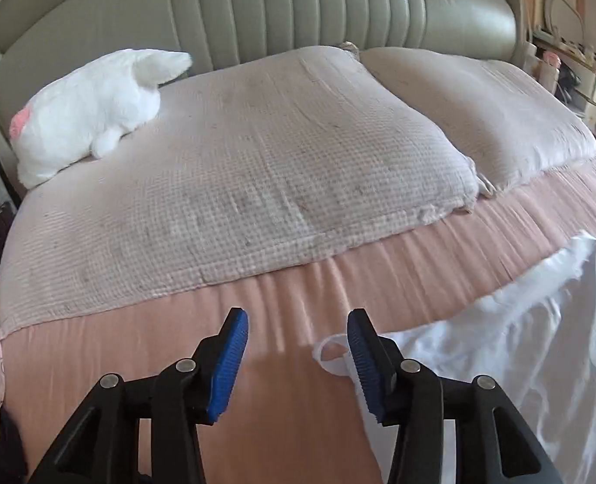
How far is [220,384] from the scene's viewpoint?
0.250 ft

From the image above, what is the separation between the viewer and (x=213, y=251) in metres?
0.204

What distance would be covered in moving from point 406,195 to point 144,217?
0.793 ft

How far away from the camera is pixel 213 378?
74mm

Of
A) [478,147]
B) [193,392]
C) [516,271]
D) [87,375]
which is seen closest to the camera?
[193,392]

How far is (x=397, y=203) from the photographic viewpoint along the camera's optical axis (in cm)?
22.4

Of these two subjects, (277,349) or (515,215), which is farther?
(515,215)

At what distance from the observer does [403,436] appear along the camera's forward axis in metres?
0.050

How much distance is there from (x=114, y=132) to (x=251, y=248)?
0.912 feet

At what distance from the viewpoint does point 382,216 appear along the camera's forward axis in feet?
0.720

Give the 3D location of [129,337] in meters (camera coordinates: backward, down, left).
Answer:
(-0.179, 0.080, 0.140)

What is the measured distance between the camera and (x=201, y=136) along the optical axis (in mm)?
274

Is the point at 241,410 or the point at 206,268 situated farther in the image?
the point at 206,268

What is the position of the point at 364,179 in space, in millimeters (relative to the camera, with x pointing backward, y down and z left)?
(-230, -56, -59)

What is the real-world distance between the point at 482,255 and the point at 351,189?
6.12 inches

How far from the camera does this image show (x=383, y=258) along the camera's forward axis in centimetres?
22.1

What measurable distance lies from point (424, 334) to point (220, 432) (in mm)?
164

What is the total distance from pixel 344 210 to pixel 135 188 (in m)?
0.212

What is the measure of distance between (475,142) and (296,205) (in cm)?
26.3

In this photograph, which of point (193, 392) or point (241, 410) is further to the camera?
point (241, 410)

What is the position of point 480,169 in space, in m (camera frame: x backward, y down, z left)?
(-0.264, -0.090, -0.225)

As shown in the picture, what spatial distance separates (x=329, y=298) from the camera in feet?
0.686

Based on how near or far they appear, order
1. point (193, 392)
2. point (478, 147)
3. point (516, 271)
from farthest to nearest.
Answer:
point (478, 147) → point (516, 271) → point (193, 392)
